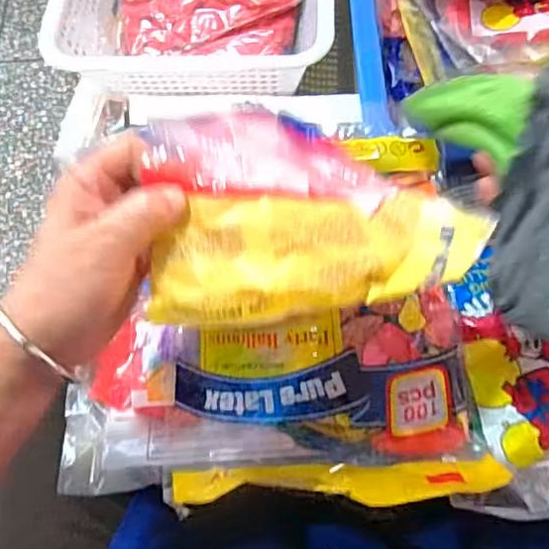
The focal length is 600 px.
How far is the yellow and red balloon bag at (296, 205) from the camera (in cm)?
31.7
